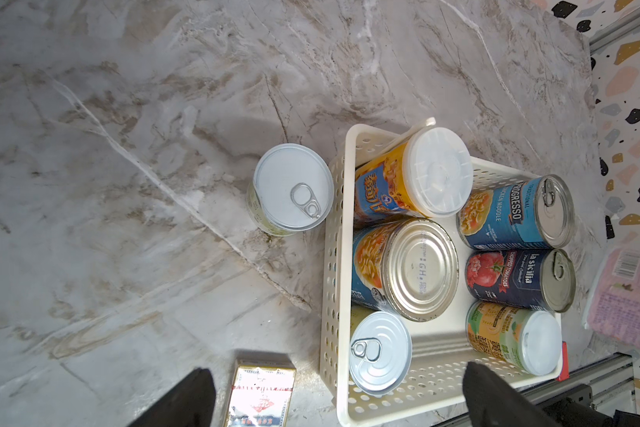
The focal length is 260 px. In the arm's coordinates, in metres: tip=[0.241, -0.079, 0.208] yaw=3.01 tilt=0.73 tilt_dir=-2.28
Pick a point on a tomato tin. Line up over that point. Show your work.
Tomato tin: at (518, 278)
Spot straight below the gripper: (256, 307)
Offset right in the picture ≈ 0.303 m
Offset up in the picture ≈ 0.025 m
Picture right, in the arm's axes = (cos(yaw), sin(yaw)) = (cos(3.01), sin(3.01)) = (-0.991, 0.131)
Picture up, in the arm's axes = (-sin(yaw), cos(yaw)) = (-0.131, -0.991)
Move = offset right · picture right + offset up · picture up = 0.303 · (-0.991, 0.131) + 0.025 · (-0.131, -0.991) = (-0.304, 0.015) m
Target = tip + move = (0.241, -0.079) + (-0.304, 0.015) = (-0.063, -0.064) m
Distance to move = √((-0.304)² + 0.015²) = 0.304 m
Lined up to begin with (within 0.02 m)? 0.304 ≥ 0.02, so no
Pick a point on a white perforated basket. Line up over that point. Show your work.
White perforated basket: at (430, 389)
Spot straight below the gripper: (256, 307)
Offset right in the picture ≈ 0.175 m
Offset up in the picture ≈ -0.085 m
Picture right, in the arm's axes = (cos(yaw), sin(yaw)) = (cos(3.01), sin(3.01)) = (-0.991, 0.131)
Picture up, in the arm's axes = (-sin(yaw), cos(yaw)) = (-0.131, -0.991)
Move = offset right · picture right + offset up · picture up = 0.175 · (-0.991, 0.131) + (-0.085) · (-0.131, -0.991) = (-0.162, 0.107) m
Target = tip + move = (0.241, -0.079) + (-0.162, 0.107) = (0.079, 0.028) m
Distance to move = √((-0.162)² + 0.107²) = 0.194 m
Lined up to begin with (within 0.02 m)? 0.194 ≥ 0.02, so no
